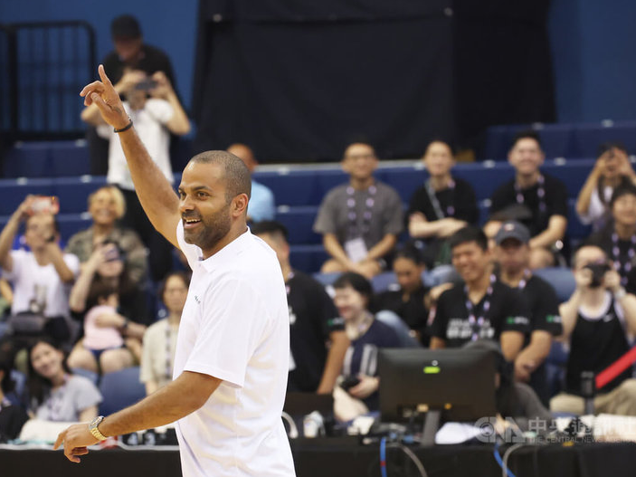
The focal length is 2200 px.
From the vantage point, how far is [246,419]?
6473 mm

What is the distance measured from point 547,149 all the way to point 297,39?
2747 millimetres

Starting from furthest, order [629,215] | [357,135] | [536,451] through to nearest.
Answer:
[357,135] > [629,215] > [536,451]

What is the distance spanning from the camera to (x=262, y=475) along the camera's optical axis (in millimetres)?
6488

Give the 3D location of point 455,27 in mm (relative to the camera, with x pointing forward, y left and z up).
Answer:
(21845, -1366, 2094)

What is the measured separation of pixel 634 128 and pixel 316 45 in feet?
10.9

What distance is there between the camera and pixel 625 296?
1371 cm

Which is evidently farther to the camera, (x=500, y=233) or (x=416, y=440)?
(x=500, y=233)

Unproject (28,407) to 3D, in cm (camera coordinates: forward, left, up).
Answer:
(1405, 185, -108)

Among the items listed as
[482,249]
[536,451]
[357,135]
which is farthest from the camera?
[357,135]

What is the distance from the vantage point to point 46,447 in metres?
10.8

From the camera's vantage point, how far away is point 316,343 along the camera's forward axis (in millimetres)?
13555

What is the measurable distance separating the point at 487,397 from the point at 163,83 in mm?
8008

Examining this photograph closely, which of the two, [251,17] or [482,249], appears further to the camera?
[251,17]

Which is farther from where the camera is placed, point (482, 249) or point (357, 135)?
point (357, 135)

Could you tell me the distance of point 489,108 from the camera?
22.5 metres

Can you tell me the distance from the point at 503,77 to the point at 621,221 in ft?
23.6

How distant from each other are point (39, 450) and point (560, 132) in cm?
1193

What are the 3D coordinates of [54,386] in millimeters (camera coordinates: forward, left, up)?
(13983, 1675, -944)

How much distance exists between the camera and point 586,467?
10.2 m

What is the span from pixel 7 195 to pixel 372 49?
4130 millimetres

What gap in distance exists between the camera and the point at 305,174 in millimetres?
20109

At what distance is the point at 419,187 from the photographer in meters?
18.1
